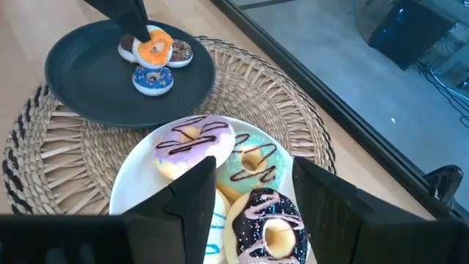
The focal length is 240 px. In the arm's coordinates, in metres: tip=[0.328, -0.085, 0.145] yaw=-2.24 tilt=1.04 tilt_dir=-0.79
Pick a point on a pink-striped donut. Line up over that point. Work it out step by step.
Pink-striped donut: pixel (192, 143)
Going straight down, the gripper lands at: (218, 237)
Error right in the image ≈ -0.032 m
Error up in the image ≈ 0.071 m
Image right, in the arm's axes = (cos(yaw), sin(yaw)) = (cos(-2.24), sin(-2.24)) = (-0.620, -0.784)
Image up, in the arm's axes = (-sin(yaw), cos(yaw)) = (0.784, -0.620)
Move = error right * image right + error up * image up = -0.032 * (-0.620, -0.784) + 0.071 * (0.784, -0.620) = (0.076, -0.019) m
Goal = tip + move = (0.328, -0.085) + (0.076, -0.019) = (0.404, -0.104) m
Distance to move = sqrt(0.076^2 + (-0.019)^2) = 0.078 m
Lined up to begin with (within 0.02 m)? 0.078 >= 0.02, so no
